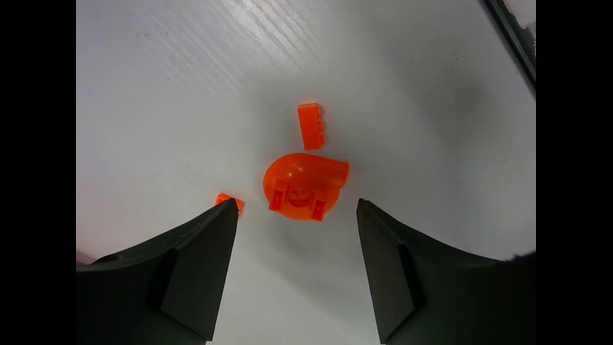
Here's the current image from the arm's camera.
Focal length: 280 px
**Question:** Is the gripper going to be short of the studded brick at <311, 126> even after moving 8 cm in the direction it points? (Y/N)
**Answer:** N

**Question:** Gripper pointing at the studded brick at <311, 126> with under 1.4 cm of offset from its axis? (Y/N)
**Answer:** N

